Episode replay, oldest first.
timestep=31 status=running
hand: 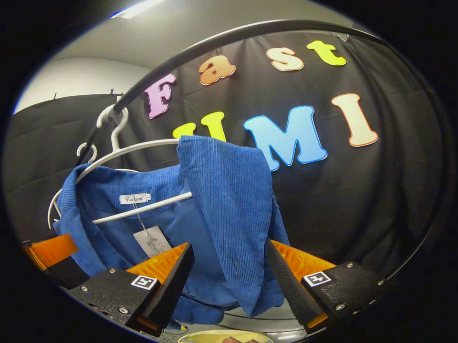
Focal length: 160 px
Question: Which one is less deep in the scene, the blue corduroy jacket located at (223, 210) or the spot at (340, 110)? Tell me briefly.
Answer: the blue corduroy jacket located at (223, 210)

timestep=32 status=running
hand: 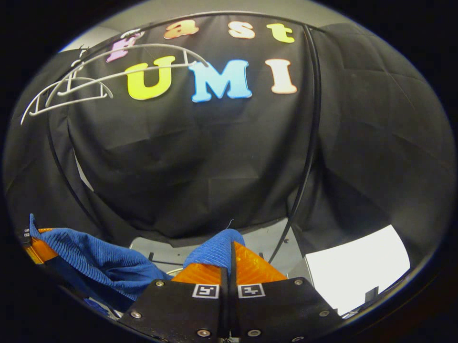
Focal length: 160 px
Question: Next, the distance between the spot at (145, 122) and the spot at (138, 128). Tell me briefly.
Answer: About 5.2 centimeters apart.

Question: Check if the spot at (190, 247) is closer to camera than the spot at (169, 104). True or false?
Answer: false

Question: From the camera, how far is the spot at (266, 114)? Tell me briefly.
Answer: Looks like 80.5 centimeters.

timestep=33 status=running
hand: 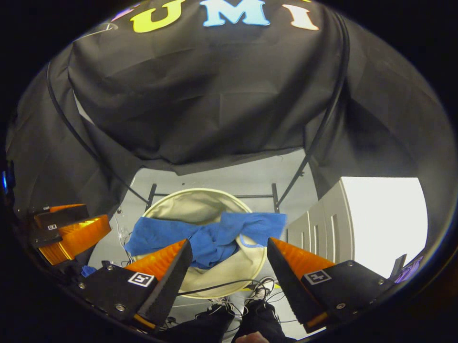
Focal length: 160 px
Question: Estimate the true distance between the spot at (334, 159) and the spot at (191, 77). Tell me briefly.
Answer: I'd say 101.5 centimeters.

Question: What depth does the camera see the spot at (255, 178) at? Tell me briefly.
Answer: Looks like 95.1 centimeters.

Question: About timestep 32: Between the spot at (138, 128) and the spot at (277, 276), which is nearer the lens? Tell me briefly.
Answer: The spot at (277, 276) is closer.

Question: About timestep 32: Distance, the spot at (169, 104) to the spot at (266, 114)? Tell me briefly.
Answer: About 54.5 centimeters.

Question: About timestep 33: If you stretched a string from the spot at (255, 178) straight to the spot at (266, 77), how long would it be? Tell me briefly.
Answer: About 67.6 centimeters.

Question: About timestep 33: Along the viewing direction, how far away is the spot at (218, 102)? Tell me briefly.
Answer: The camera is 70.5 centimeters from the spot at (218, 102).

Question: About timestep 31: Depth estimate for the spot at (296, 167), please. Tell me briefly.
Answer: It's roughly 63.5 centimeters from the lens.

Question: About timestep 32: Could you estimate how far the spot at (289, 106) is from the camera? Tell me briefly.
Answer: Somewhere near 78.8 centimeters.

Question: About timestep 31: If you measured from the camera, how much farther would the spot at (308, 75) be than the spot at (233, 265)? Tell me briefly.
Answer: Just about 35.4 centimeters.

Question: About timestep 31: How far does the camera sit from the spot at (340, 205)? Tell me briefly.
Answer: Depth: 56.3 centimeters.

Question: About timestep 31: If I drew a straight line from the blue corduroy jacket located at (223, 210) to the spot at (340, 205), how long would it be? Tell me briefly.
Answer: Looks like 66.7 centimeters.

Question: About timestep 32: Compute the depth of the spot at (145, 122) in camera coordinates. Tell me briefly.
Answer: The spot at (145, 122) sits about 70.5 centimeters away.

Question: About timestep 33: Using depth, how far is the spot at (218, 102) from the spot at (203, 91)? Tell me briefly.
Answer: About 10.2 centimeters apart.

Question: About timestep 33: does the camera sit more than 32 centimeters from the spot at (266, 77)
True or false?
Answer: true

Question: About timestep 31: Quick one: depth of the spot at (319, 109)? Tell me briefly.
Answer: 55.4 centimeters, roughly.

